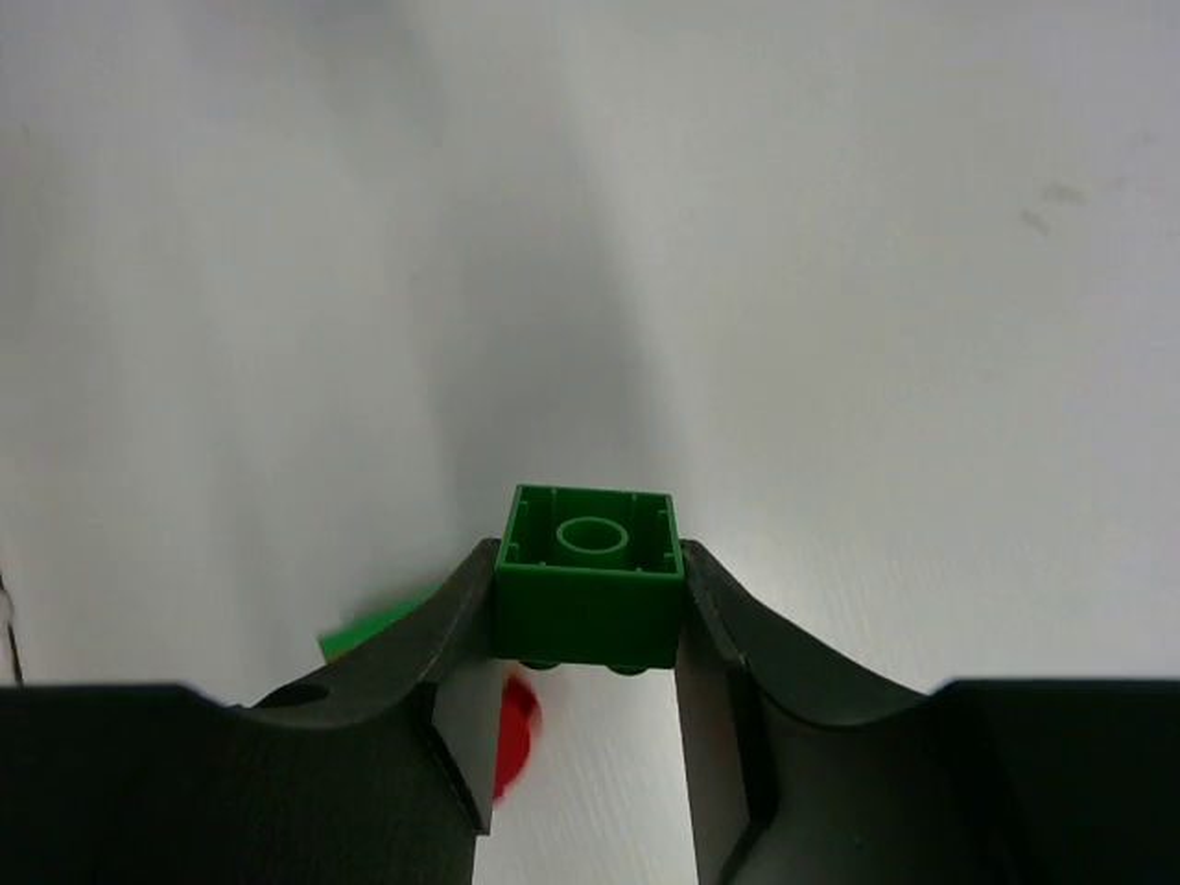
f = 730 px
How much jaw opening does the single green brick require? For the single green brick, the width is 31 millimetres.
